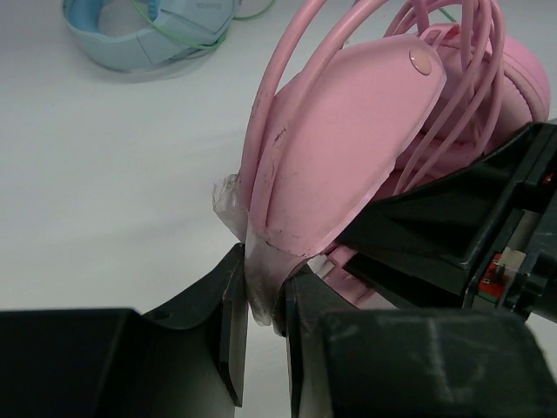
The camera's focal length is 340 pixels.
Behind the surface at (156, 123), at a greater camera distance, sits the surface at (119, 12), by 8.4 centimetres.
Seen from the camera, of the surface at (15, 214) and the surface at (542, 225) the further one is the surface at (15, 214).
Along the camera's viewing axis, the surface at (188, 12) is 36.8 centimetres out.
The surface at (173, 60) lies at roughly 41.9 centimetres from the camera.
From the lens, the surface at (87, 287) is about 28.5 centimetres away.
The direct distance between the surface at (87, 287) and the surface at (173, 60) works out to 28.7 centimetres.
